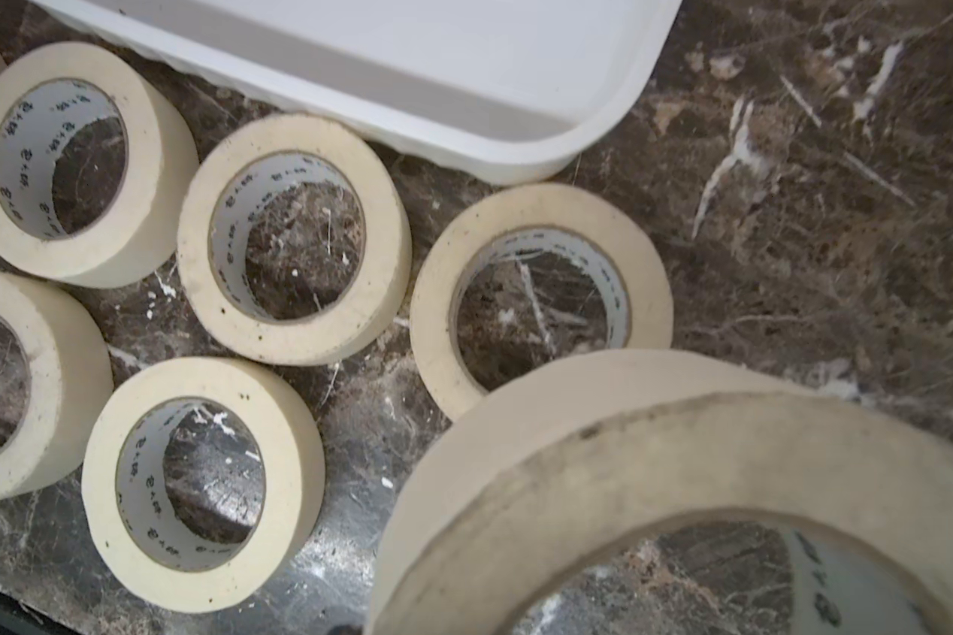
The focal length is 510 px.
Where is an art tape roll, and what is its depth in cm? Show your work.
Position in the image: (289, 150)
Edges: (178, 240), (409, 240)
Apparent span = 409 - 178 = 231 px
Physical span ~ 11.7 cm
Depth = focal length * physical span / apparent span = 510 * 11.7 / 231 = 25.8 cm
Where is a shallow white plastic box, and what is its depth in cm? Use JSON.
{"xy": [474, 34], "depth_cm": 27.0}
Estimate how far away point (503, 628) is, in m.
0.07
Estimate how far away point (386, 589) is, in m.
0.08
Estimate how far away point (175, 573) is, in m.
0.25
